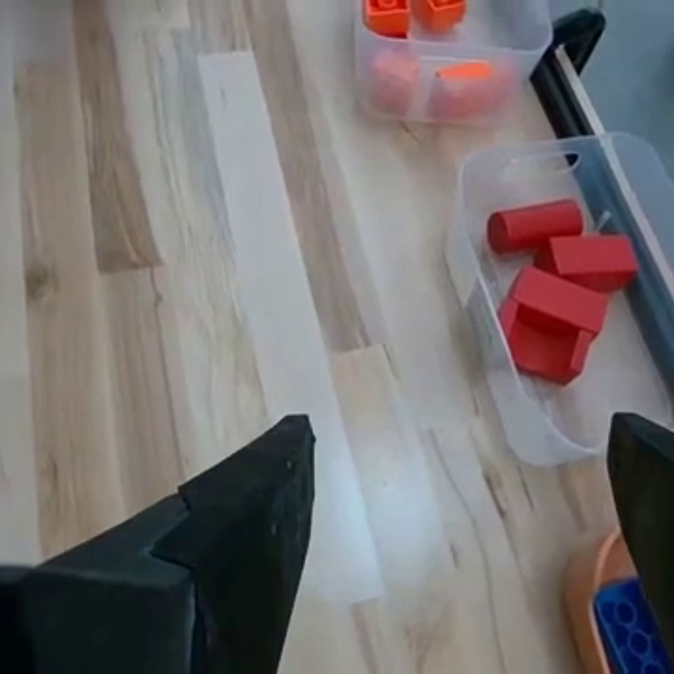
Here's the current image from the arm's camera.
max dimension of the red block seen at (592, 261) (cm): 7
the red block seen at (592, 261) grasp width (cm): 4
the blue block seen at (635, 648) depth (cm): 33
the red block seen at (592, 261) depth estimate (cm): 41
